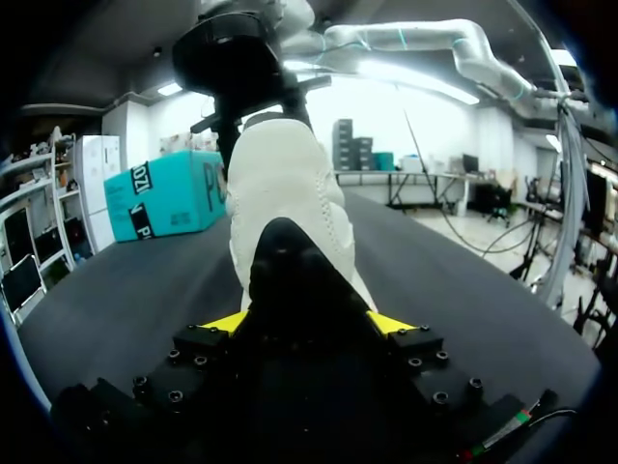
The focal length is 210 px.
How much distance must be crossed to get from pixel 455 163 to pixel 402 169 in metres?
1.516

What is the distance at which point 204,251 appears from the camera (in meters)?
0.263

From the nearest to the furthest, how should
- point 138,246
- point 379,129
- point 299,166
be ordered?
point 299,166, point 138,246, point 379,129

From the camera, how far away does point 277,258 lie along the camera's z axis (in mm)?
77

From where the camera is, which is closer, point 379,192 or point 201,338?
point 201,338

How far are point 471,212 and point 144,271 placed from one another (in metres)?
4.724

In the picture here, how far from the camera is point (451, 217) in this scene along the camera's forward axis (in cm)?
289.3

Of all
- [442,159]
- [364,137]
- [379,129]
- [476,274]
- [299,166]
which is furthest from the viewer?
[442,159]

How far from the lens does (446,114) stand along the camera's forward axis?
275.9 centimetres

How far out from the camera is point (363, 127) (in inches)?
109.03

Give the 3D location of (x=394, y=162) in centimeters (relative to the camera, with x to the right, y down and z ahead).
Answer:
(135.0, -117.8, 289.7)

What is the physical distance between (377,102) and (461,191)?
2318 mm

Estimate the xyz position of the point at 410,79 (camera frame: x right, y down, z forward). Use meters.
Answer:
(1.748, -2.710, 2.407)

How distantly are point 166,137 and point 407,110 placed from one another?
4.165 m

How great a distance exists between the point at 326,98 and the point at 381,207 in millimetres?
2987

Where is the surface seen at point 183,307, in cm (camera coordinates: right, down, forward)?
(-10.8, 6.1, 14.4)

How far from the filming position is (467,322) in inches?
4.06

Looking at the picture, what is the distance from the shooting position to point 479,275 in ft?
0.497

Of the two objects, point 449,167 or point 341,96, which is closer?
point 341,96

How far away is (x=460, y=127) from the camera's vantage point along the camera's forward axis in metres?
2.852

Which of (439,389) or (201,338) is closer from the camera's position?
(439,389)

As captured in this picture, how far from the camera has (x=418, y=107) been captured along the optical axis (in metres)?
2.710

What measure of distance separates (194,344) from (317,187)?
0.275ft
